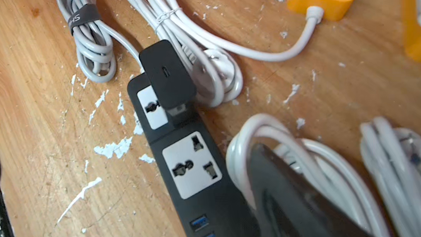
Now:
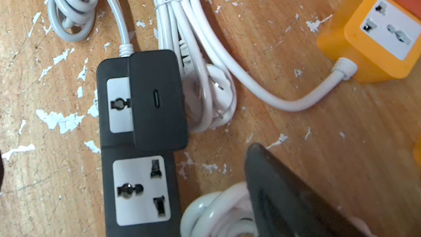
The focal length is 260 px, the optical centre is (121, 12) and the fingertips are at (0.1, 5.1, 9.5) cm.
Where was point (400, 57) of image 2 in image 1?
out of view
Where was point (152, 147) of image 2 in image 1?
[173, 101]
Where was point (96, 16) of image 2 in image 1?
[116, 58]
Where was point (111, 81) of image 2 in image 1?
[140, 93]
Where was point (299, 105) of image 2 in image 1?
[292, 52]
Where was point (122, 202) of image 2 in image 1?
[180, 179]
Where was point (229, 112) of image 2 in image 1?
[238, 80]
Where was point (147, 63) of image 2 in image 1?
[152, 53]
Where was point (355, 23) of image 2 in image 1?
out of view
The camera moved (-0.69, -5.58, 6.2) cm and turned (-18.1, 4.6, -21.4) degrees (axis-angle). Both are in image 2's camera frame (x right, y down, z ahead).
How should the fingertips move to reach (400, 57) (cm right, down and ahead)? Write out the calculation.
In image 1: out of view, so can't triangulate
Depth ≈ 19.1 cm
Right of the camera = (x − centre x) × depth / focal length = (400 − 121) × 19.1 / 260 = 20.5 cm
Down from the camera = (y − centre y) × depth / focal length = (57 − 12) × 19.1 / 260 = 3.3 cm
Offset = (right, down, depth) − fingertips = (20.5, 3.3, 19.1) − (0.1, 5.1, 9.5) = (20.4, -1.8, 9.6) cm
Would closing now pinch that exact spot? no
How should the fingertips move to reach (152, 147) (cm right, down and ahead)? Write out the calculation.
In image 1: (173, 101)
Lens distortion: small
Corrected for the turn = (173, 101) rotated by (18.1, -4.6, 21.4) degrees = (131, 25)
Parallax in y = 25 − 147 = -122 px
Pixels from centre = 25 − 12 = 13 px
Depth = (focal length × move down − pixels from centre × move ahead) / parallax = (260 × (-5.58) − 13 × 6.2) / (-122) = (-1450.8 − 80.6) / (-122) = -1531.4 / (-122) = 12.6 cm
Right of the camera ≈ 1.5 cm
Down from the camera ≈ 6.1 cm
Offset = (right, down, depth) − fingertips = (1.5, 6.1, 12.6) − (0.1, 5.1, 9.5) = (1.4, 1.0, 3.1) cm
Would closing now pinch that exact spot? no
